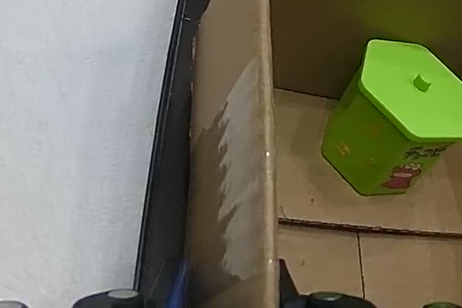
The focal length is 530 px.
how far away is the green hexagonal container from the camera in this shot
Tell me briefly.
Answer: Roughly 199mm.
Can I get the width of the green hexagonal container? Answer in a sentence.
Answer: I'd estimate 65mm.
